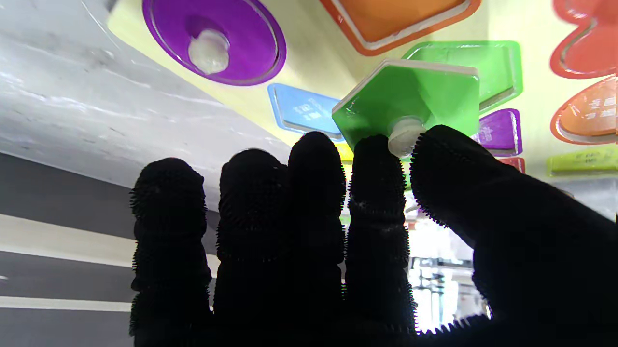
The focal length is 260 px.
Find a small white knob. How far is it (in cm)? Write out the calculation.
Location: (209, 47)
Edges: (188, 51), (228, 51)
Apparent size = 228 - 188 = 40 px
True size ~ 1.4 cm
Distance = focal length * true size / apparent size = 260 * 1.4 / 40 = 9.1 cm
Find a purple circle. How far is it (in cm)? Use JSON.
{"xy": [176, 18], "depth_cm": 8.9}
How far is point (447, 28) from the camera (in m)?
0.087
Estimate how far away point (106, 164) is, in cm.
28.6
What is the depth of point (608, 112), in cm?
11.3
